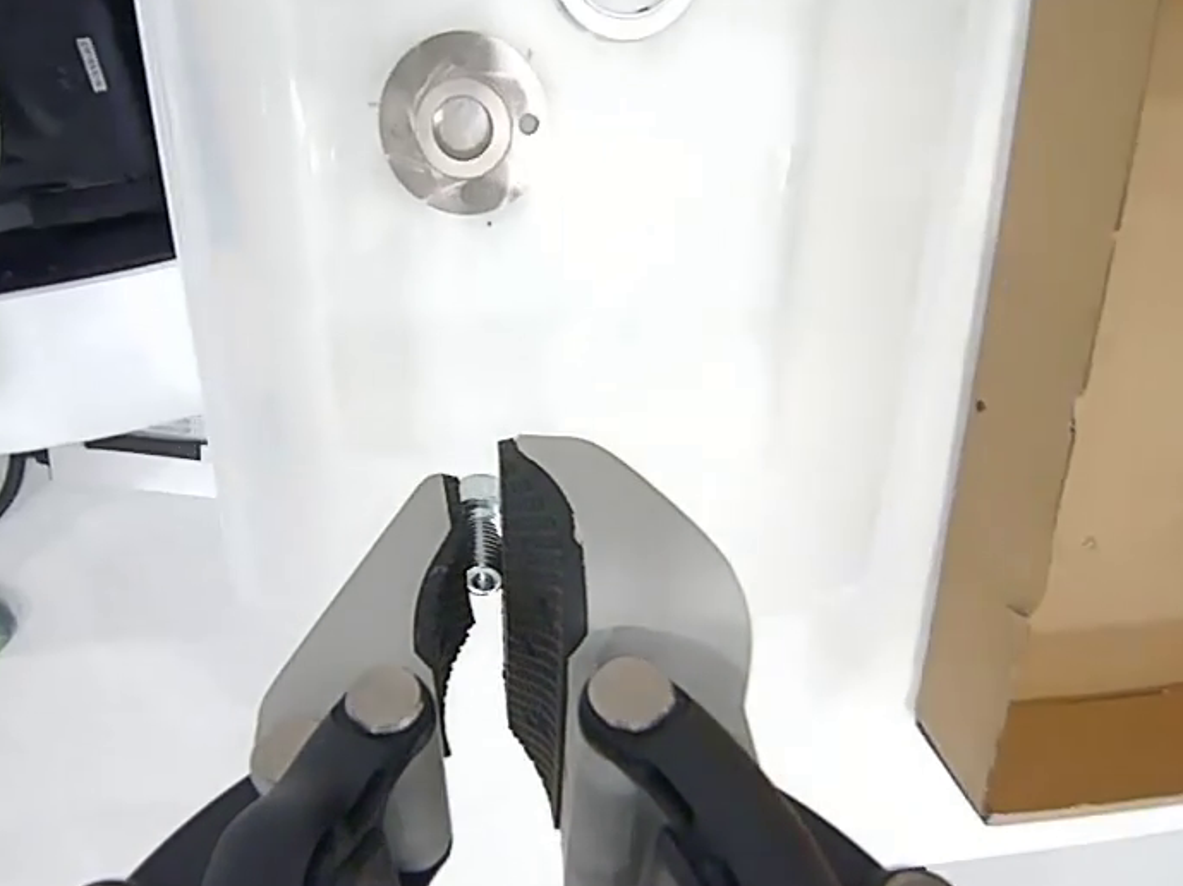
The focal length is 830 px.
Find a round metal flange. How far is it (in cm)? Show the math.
Location: (459, 102)
Endpoints: (432, 205), (484, 34)
Apparent size = sqrt((484 - 432)^2 + (205 - 34)^2) = 179 px
Real size: about 5.6 cm
Distance = focal length * real size / apparent size = 830 * 5.6 / 179 = 26.0 cm
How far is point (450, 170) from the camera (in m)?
0.260
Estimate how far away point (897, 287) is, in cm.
30.6
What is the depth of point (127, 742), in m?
1.303
